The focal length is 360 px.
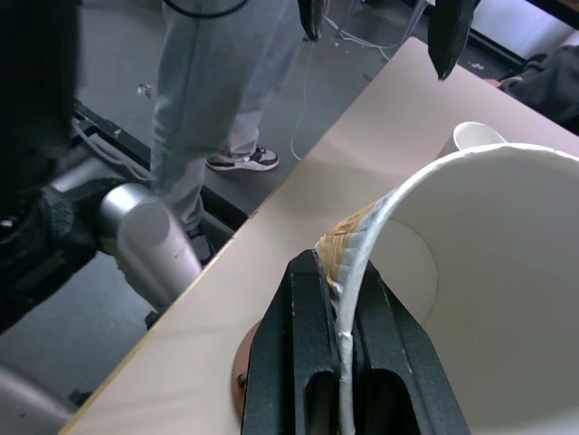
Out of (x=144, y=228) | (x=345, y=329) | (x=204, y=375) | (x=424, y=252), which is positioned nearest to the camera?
(x=345, y=329)

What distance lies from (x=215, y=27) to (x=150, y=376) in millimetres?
552

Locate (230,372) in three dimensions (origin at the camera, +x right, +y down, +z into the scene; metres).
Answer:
(-0.040, 0.112, 0.258)

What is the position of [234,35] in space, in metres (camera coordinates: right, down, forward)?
(-0.087, -0.315, 0.614)

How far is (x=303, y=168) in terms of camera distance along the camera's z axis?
1.236 ft

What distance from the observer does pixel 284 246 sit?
323 mm

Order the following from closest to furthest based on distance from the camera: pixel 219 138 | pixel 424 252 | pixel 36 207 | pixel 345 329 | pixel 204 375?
pixel 345 329
pixel 424 252
pixel 204 375
pixel 36 207
pixel 219 138

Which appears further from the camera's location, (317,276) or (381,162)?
(381,162)

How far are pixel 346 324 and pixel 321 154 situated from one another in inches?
13.53

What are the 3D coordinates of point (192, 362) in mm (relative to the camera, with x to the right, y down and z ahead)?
(-67, 104, 255)

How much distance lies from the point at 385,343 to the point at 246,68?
28.08 inches

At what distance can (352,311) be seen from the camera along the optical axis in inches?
2.55

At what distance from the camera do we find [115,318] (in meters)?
0.913

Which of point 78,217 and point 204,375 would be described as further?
point 78,217

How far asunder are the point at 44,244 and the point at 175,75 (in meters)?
0.461

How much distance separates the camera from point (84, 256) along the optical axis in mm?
385

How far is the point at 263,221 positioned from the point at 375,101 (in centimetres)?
25.4

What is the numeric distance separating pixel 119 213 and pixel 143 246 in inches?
1.79

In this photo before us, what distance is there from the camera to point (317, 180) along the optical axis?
37.3cm

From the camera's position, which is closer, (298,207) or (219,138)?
(298,207)

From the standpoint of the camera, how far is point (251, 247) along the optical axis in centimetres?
31.3

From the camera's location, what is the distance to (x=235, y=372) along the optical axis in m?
0.256

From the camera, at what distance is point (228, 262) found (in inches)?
11.81
